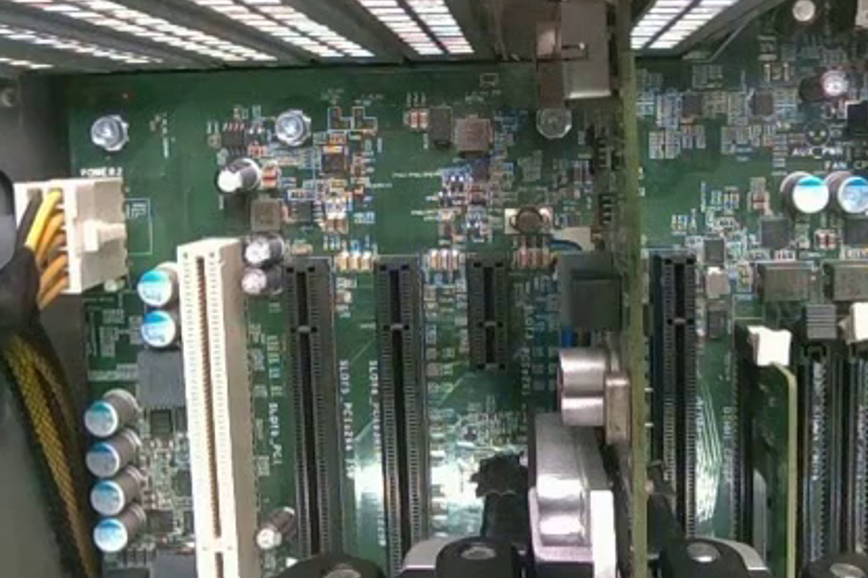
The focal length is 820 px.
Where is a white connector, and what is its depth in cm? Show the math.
Position in the image: (94, 199)
Edges: (67, 180), (77, 292)
Size in pixels = √((77 − 67)² + (292 − 180)²) = 112 px
Real size ≈ 2.3 cm
Distance from the camera = focal length × real size ÷ size in pixels = 820 × 2.3 ÷ 112 = 16.8 cm
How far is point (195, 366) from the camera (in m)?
0.176
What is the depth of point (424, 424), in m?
0.191
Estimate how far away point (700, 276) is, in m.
0.187
